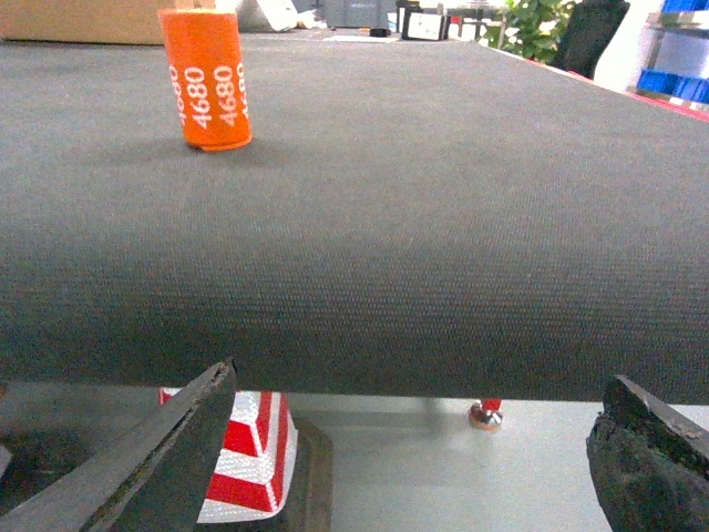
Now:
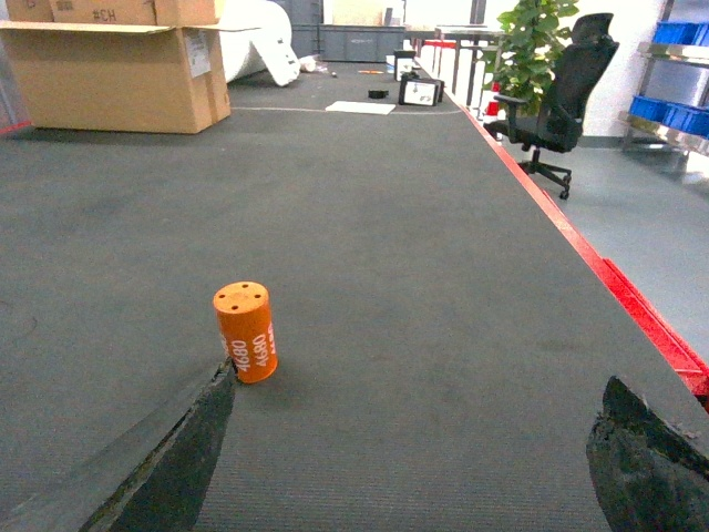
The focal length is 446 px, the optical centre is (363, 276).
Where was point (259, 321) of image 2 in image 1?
[225, 42]
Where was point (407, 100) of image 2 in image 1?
[411, 34]
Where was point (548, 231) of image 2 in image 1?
[582, 88]
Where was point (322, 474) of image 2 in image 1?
[308, 207]
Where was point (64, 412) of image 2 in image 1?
out of view
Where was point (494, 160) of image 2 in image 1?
[510, 59]
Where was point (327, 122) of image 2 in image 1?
[324, 44]
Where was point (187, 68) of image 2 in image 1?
out of view
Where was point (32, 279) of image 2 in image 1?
out of view
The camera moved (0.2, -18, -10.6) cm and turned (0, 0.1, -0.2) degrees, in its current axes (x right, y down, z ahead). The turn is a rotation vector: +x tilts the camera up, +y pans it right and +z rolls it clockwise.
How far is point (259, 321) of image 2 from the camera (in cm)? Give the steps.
Match in image 1: (225, 42)
Lens distortion: small
Without the rotation = (225, 42) rotated by (0, -0.1, 0.2) degrees = (225, 41)
Parallax in y = 41 - 321 = -280 px
Pixels from centre = 41 - 276 = -235 px
Depth = (focal length * move down - pixels from centre * move ahead) / parallax = (446 * (-18) - (-235) * (-10.6)) / (-280) = (-8028 - 2491) / (-280) = -10519 / (-280) = 37.6 cm
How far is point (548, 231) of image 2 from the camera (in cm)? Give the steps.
Match in image 1: (582, 88)
Lens distortion: small
Without the rotation = (582, 88) rotated by (0, -0.1, 0.2) degrees = (582, 89)
Parallax in y = 89 - 231 = -142 px
Pixels from centre = 89 - 276 = -187 px
Depth = (focal length * move down - pixels from centre * move ahead) / parallax = (446 * (-18) - (-187) * (-10.6)) / (-142) = (-8028 - 1982.2) / (-142) = -10010.2 / (-142) = 70.5 cm
